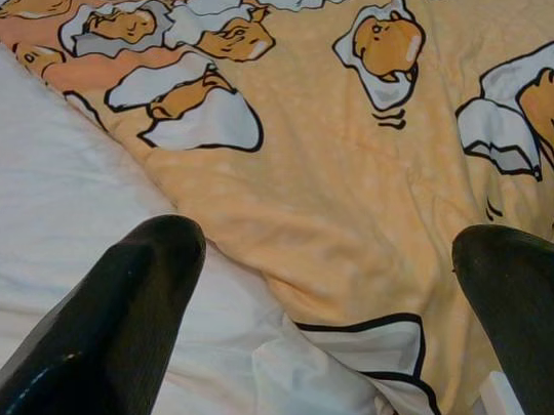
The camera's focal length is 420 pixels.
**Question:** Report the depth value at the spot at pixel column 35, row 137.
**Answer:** That's 45.7 centimeters.

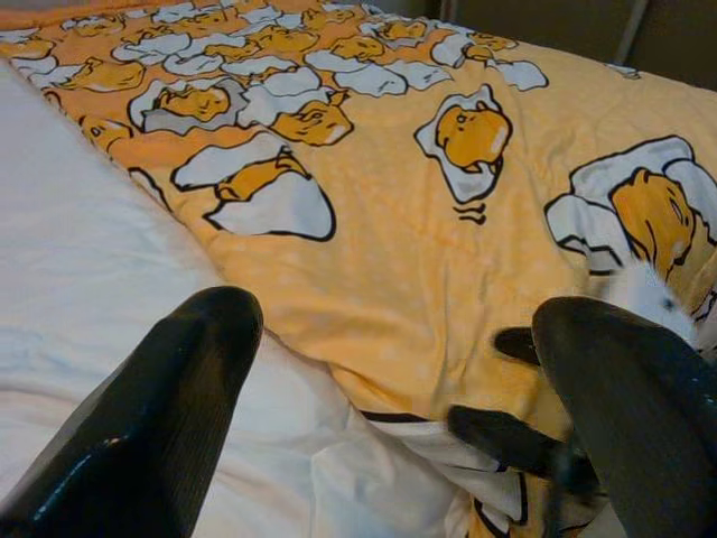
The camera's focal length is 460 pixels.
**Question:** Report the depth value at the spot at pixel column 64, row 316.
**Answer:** That's 35.6 centimeters.

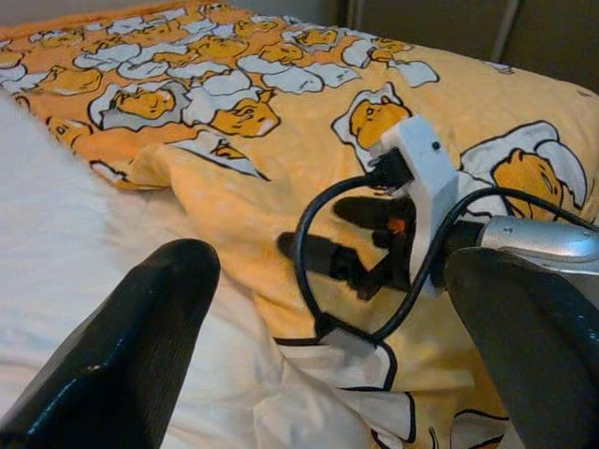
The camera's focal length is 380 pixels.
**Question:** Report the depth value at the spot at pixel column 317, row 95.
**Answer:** That's 65.0 centimeters.

